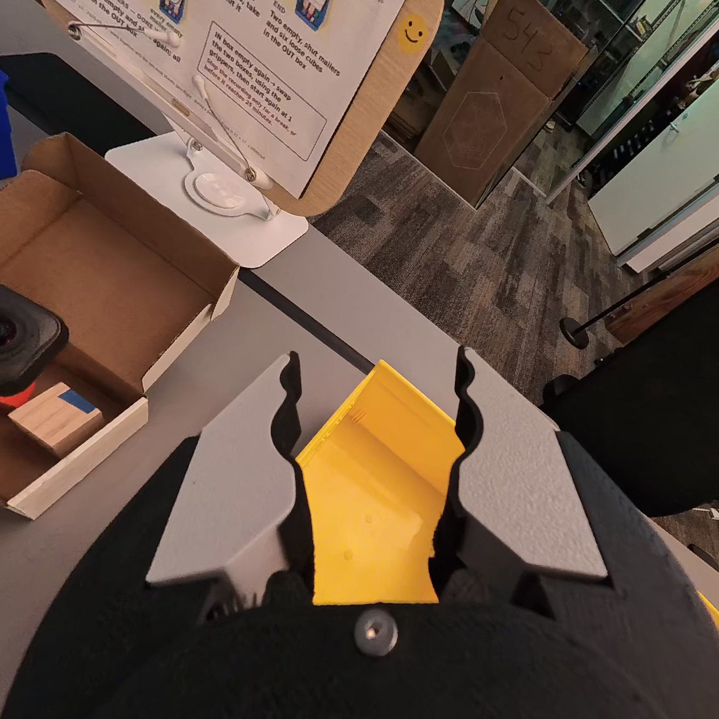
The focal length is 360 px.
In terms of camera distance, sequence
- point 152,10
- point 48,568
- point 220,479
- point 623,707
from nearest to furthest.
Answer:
point 623,707
point 220,479
point 48,568
point 152,10

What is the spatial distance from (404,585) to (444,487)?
0.121 metres

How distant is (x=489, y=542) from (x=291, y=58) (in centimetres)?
41.1

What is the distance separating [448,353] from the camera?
582 millimetres

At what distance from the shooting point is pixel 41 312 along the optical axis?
17.9cm

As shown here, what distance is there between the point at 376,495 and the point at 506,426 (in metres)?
0.341

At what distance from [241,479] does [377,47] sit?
0.373 m

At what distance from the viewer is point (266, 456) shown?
0.085 meters

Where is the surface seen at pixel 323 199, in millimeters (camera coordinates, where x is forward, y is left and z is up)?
(381, 35, 160)

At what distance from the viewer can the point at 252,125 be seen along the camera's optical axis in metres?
0.366

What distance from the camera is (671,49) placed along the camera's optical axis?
4.084 meters

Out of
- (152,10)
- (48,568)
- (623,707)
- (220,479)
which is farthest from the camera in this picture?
(152,10)

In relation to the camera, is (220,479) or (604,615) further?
(220,479)

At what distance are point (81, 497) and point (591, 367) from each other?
257.6 cm

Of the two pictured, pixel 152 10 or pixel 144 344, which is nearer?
pixel 144 344

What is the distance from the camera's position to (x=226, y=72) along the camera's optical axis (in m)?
0.356

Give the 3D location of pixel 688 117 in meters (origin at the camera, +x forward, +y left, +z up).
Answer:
(3.225, -3.002, 2.172)

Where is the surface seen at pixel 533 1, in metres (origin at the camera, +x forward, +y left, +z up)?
(1.873, -0.881, 1.776)

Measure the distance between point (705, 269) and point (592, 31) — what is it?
3.719m

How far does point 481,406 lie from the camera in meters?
0.098

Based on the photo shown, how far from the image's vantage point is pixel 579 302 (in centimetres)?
262.1

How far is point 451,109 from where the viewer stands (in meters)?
2.319

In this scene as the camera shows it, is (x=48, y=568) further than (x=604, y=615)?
Yes
